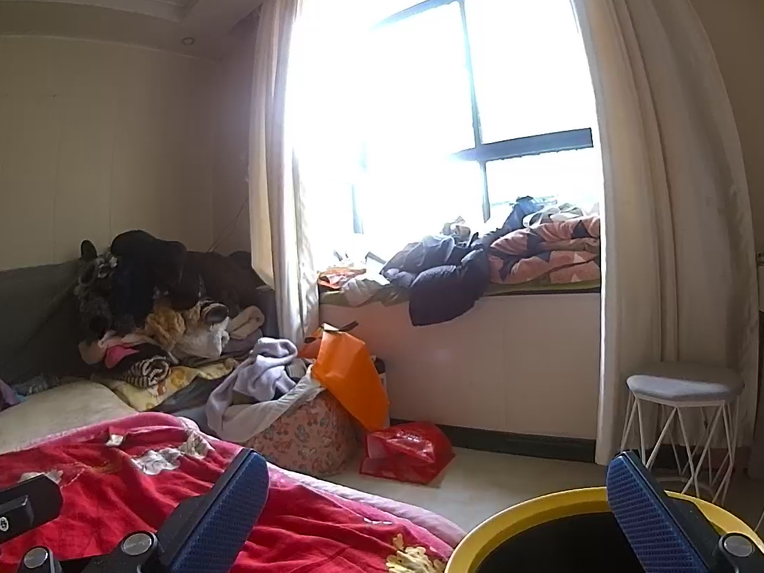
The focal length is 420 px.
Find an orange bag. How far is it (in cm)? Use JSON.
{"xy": [344, 367], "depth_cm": 163.6}
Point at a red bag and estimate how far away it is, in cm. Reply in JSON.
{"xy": [412, 453], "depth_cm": 155.3}
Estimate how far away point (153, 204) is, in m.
2.159
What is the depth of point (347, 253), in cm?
237.0
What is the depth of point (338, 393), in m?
1.615
